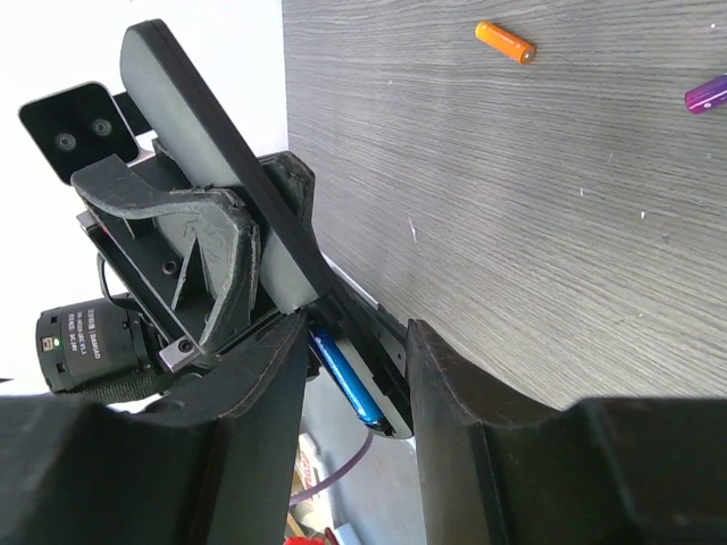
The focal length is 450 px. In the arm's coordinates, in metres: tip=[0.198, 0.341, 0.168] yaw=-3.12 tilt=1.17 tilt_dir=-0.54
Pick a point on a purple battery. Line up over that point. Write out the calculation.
Purple battery: at (705, 97)
Where the gripper would land: (639, 261)
Offset right in the picture ≈ 0.017 m
Offset up in the picture ≈ 0.074 m
Picture right, in the arm's axes = (cos(yaw), sin(yaw)) = (cos(-3.12), sin(-3.12)) = (-1.000, -0.022)
Picture up, in the arm's axes = (-sin(yaw), cos(yaw)) = (0.022, -1.000)
Move = offset right × picture right + offset up × picture up = 0.017 × (-1.000, -0.022) + 0.074 × (0.022, -1.000) = (-0.015, -0.074) m
Goal = tip + move = (0.198, 0.341) + (-0.015, -0.074) = (0.183, 0.267) m
Distance to move = √((-0.015)² + (-0.074)²) = 0.076 m
Lined up before the move (within 0.02 m)? 0.076 ≥ 0.02, so no
